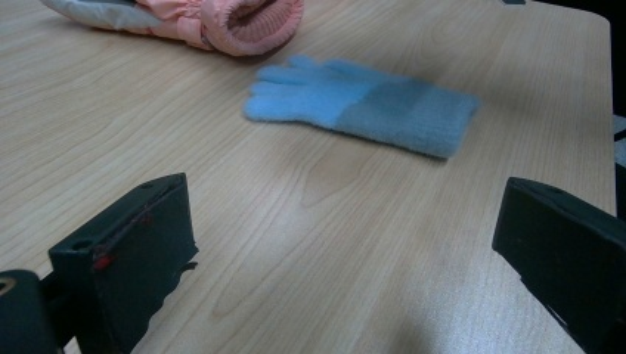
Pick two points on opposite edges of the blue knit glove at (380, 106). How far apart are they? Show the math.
Physical span ≈ 13.1 cm
Opposite edges: (258, 82), (467, 124)
Span in the image = √((467 − 258)² + (124 − 82)²) = 213 px
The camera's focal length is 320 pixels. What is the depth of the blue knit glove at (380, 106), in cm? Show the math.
Distance from the camera = focal length × physical span ÷ span in the image = 320 × 13.1 ÷ 213 = 19.7 cm
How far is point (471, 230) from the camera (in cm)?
14.4
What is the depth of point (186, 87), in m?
0.216
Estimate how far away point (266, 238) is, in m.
0.138
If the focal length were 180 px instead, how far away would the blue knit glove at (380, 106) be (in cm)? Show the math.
Distance from the camera = focal length × physical span ÷ span in the image = 180 × 13.1 ÷ 213 = 11.1 cm
